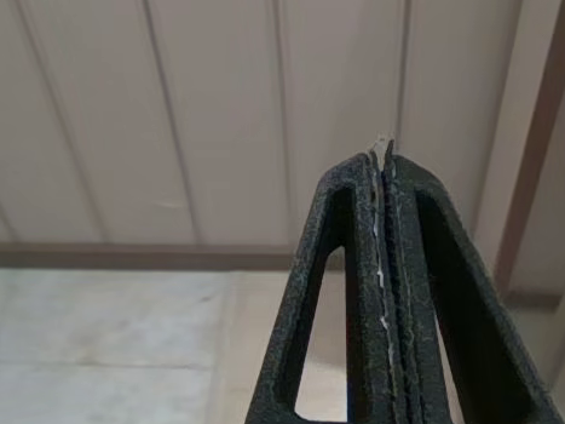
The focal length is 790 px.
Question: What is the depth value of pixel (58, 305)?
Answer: about 92.1 cm

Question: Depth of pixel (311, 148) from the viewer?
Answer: about 79.2 cm

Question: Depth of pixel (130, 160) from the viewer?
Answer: about 81.9 cm

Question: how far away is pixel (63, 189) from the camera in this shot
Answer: about 86.0 cm

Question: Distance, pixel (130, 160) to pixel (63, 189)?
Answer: about 9.6 cm

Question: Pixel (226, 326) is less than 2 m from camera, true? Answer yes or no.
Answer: yes

